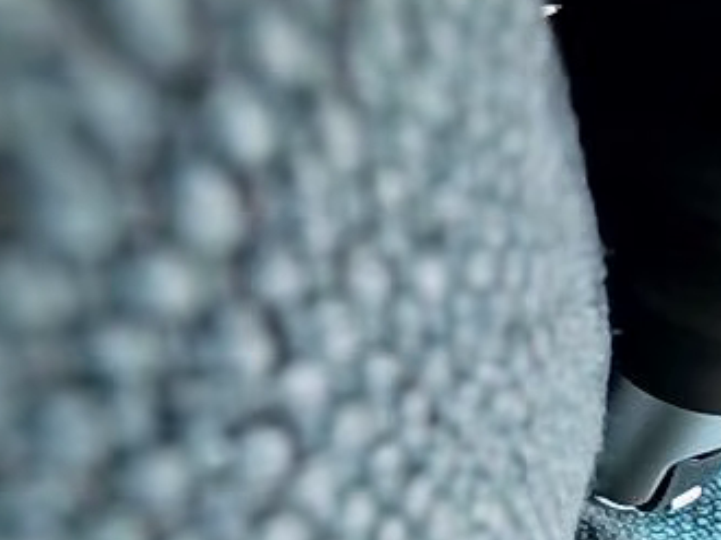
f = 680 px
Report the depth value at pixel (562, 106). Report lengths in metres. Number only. 0.063
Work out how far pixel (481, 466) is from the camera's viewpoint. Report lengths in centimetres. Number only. 5.9
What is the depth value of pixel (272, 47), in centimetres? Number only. 4.5
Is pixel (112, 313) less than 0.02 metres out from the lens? no
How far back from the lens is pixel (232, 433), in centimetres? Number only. 4.6
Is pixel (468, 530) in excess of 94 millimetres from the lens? no
